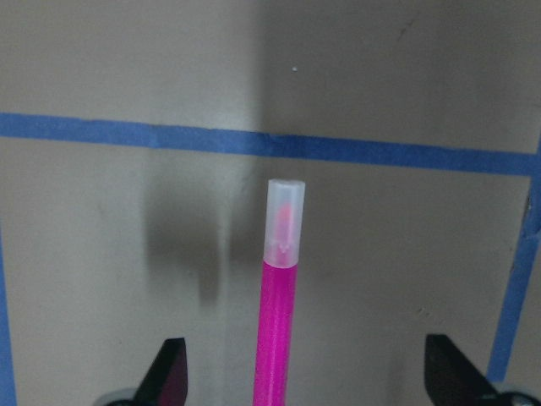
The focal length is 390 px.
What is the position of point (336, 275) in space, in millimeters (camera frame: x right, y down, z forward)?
(30, 33, 182)

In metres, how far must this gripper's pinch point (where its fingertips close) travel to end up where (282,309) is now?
0.021

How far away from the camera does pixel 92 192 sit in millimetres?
171

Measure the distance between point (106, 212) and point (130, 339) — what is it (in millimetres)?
63

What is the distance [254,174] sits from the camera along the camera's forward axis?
17.1cm

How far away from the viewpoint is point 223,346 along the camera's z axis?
190 millimetres

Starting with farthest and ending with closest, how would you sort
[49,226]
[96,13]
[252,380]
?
[252,380]
[49,226]
[96,13]

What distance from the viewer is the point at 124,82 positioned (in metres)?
0.160

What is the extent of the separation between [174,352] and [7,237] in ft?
0.334

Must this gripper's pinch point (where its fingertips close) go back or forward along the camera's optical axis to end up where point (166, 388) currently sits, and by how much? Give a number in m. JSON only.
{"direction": "back", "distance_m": 0.042}

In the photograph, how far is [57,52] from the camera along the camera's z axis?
0.157 metres

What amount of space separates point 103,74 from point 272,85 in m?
0.069

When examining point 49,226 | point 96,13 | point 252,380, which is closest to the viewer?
point 96,13

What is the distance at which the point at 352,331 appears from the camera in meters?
0.189

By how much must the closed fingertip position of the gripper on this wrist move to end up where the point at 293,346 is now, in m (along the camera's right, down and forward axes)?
(-0.002, 0.011, 0.030)

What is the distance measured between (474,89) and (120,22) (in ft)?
0.482

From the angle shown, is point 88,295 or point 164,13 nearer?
point 164,13

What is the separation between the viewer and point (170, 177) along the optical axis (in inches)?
6.69

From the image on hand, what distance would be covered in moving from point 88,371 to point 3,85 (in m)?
0.136

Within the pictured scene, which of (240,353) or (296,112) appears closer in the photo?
(296,112)

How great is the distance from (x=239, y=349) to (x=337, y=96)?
0.414 feet

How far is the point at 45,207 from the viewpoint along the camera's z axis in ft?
0.565

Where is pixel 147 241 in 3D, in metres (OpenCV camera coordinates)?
(-0.056, 0.017, 0.177)

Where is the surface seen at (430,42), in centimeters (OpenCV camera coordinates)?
(6.4, -6.6, 15.9)

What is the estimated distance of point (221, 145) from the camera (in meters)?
0.167

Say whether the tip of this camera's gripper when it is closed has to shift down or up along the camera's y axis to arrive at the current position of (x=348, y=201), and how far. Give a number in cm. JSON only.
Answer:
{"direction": "up", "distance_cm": 5.9}

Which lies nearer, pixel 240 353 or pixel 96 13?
pixel 96 13
